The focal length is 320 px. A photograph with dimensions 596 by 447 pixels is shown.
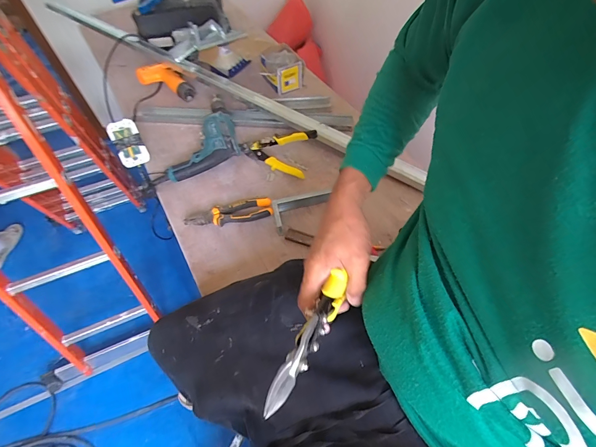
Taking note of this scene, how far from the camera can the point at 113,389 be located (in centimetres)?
112.4

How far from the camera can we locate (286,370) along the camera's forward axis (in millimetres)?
317

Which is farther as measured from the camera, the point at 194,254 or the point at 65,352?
the point at 65,352

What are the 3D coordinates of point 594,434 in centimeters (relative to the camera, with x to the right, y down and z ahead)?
(16.5, 11.7, 17.6)

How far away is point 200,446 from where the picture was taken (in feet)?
3.36

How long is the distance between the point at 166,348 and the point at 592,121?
547 mm

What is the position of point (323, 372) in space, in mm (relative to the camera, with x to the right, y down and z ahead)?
(33, 189, 399)

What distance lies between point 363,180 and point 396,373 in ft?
0.75

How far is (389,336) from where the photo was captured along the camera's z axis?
319 millimetres

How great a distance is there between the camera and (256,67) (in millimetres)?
1022

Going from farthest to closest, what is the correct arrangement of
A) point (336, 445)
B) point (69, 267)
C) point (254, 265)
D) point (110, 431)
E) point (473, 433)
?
point (110, 431) → point (69, 267) → point (254, 265) → point (336, 445) → point (473, 433)

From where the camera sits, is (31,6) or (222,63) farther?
(31,6)

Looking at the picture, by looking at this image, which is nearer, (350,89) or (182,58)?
(182,58)

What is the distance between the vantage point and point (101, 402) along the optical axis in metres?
1.09

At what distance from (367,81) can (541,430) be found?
1.81m

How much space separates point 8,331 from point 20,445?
504 mm

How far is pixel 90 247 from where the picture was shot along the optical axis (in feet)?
5.15

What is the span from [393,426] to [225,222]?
0.49m

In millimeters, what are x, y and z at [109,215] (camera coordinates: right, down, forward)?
(-841, -37, 1413)

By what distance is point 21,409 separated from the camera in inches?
43.25

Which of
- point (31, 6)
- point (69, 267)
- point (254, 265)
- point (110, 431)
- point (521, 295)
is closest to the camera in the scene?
point (521, 295)

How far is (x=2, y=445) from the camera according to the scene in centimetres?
102.9

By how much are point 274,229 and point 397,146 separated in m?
0.35
